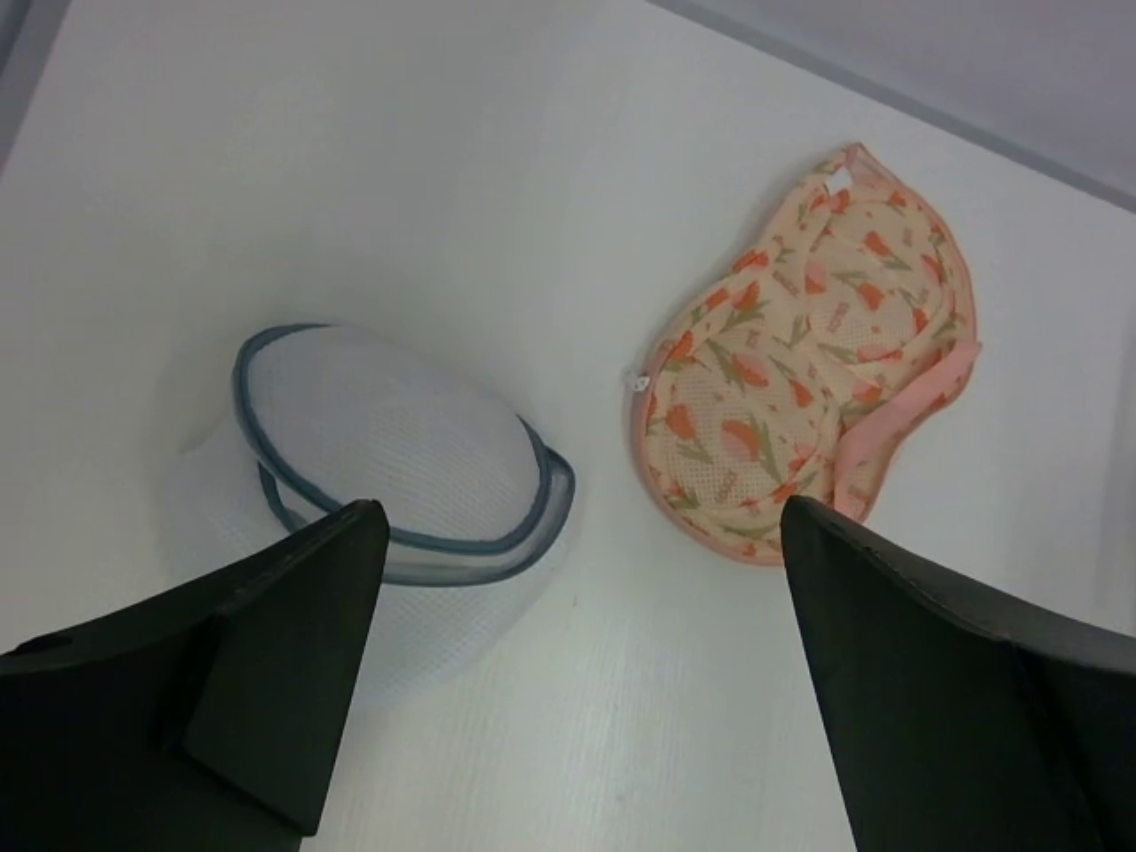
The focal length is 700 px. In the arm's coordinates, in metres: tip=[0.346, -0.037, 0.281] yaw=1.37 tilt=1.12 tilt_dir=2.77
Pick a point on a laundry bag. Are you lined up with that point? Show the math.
Laundry bag: pixel (382, 471)
Where the gripper would land if lowered straight down: (464, 551)
Gap right in the picture ≈ -0.035 m
Gap up in the picture ≈ 0.033 m
Picture right, in the arm's axes = (cos(yaw), sin(yaw)) = (cos(1.37), sin(1.37)) = (0.199, 0.980)
Picture up, in the arm's axes = (-sin(yaw), cos(yaw)) = (-0.980, 0.199)
Move = gap right × picture right + gap up × picture up = -0.035 × (0.199, 0.980) + 0.033 × (-0.980, 0.199) = (-0.039, -0.028) m
New position = tip + move = (0.346, -0.037) + (-0.039, -0.028) = (0.307, -0.065) m
Length of the move = √((-0.039)² + (-0.028)²) = 0.048 m
Lined up (within 0.02 m)? 0.048 ≥ 0.02, so no
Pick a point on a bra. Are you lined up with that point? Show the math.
Bra: pixel (808, 355)
Where the gripper would land if lowered straight down: (464, 551)
Gap right in the picture ≈ 0.244 m
Gap up in the picture ≈ 0.140 m
Picture right, in the arm's axes = (cos(yaw), sin(yaw)) = (cos(1.37), sin(1.37)) = (0.199, 0.980)
Picture up, in the arm's axes = (-sin(yaw), cos(yaw)) = (-0.980, 0.199)
Move = gap right × picture right + gap up × picture up = 0.244 × (0.199, 0.980) + 0.140 × (-0.980, 0.199) = (-0.089, 0.267) m
New position = tip + move = (0.346, -0.037) + (-0.089, 0.267) = (0.257, 0.230) m
Length of the move = √((-0.089)² + 0.267²) = 0.281 m
Lined up (within 0.02 m)? 0.281 ≥ 0.02, so no
